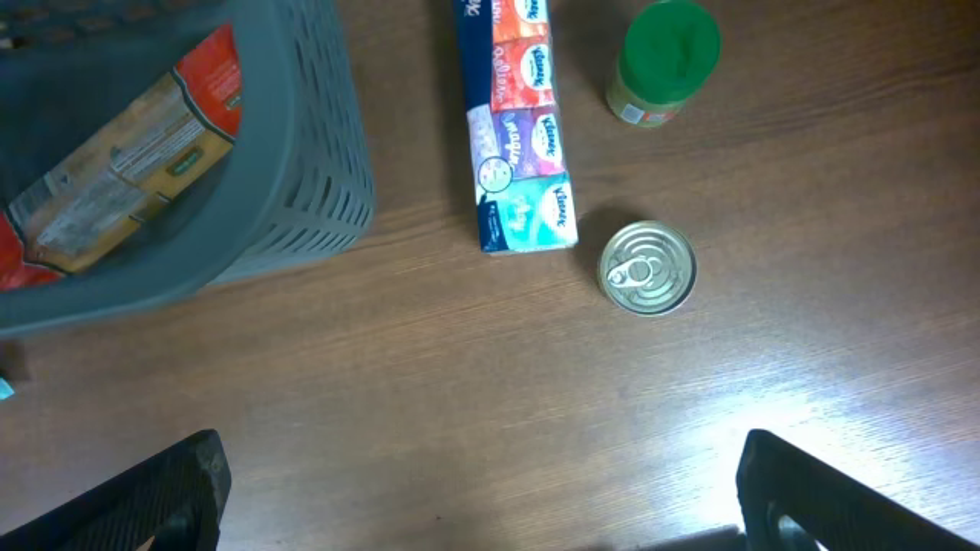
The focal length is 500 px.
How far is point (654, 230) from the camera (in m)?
0.392
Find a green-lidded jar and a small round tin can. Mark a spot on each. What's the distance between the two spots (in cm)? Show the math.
Green-lidded jar: at (671, 48), depth ≈ 34.6 cm
Small round tin can: at (648, 265), depth ≈ 39.5 cm
Difference across the image ≈ 15.2 cm
Depth difference = 39.5 - 34.6 = 4.9 cm
Distance = sqrt(difference across the image^2 + depth difference^2) = sqrt(15.2^2 + 4.9^2) = 16.0 cm
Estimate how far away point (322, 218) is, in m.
0.278
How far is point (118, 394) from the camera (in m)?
0.457
